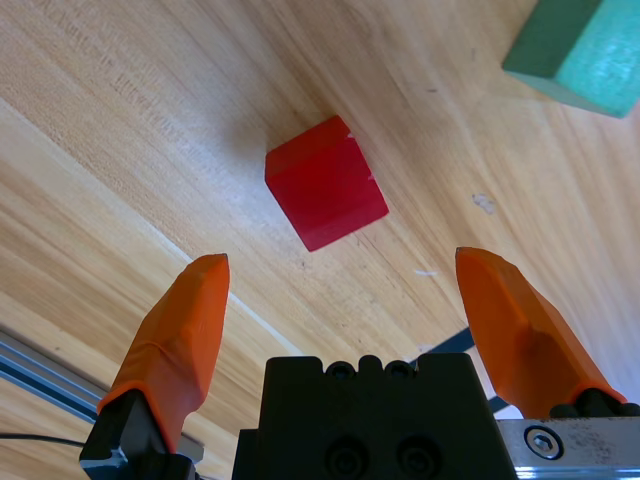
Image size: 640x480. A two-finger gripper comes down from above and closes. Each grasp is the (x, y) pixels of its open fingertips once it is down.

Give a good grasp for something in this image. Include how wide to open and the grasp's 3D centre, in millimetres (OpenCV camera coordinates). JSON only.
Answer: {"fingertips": [[264, 203], [381, 145]], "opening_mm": 62, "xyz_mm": [1, -32, 188]}

